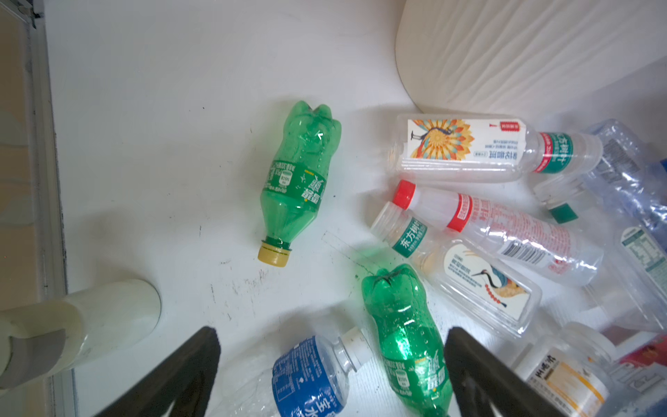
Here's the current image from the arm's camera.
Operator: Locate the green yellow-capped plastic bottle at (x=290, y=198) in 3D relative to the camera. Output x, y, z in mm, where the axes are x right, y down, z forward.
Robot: (-40, -9, 222)
